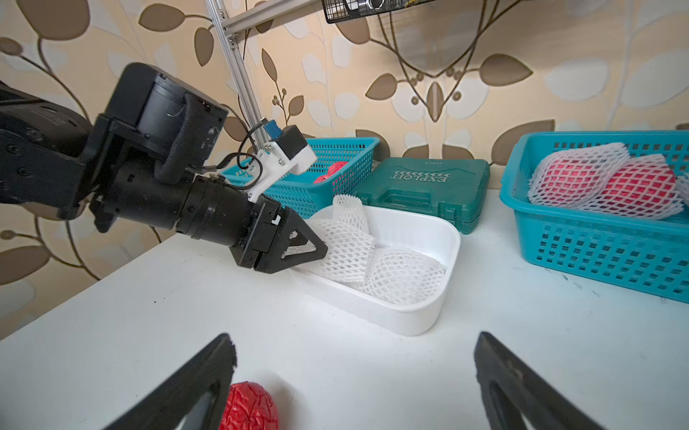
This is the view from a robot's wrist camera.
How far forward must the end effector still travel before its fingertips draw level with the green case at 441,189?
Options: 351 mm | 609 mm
351 mm
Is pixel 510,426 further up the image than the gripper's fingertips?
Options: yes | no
no
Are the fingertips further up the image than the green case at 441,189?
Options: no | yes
no
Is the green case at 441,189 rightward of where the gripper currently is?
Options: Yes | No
Yes
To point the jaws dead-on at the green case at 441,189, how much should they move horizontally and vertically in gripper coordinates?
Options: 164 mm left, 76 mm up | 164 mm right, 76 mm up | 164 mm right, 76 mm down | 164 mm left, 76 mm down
164 mm right, 76 mm down
